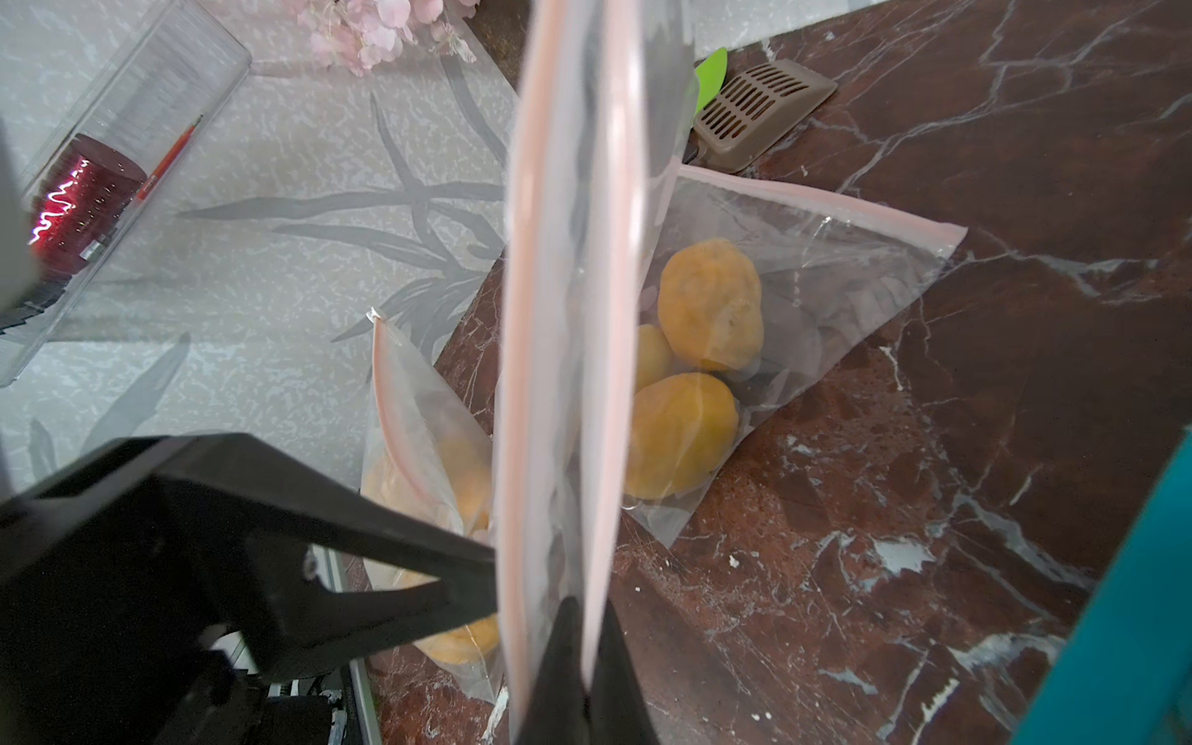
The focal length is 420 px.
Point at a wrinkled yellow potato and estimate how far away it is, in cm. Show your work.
Position in the image: (709, 288)
Edge pixels: (705, 241), (713, 370)
Size in pixels = sqrt((713 - 705)^2 + (370 - 241)^2) = 129 px
True size: about 8.1 cm
Depth = focal length * true size / size in pixels = 420 * 8.1 / 129 = 26.4 cm
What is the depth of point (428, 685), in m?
0.346
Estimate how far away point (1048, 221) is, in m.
0.208
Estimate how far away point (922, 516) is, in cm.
19.3
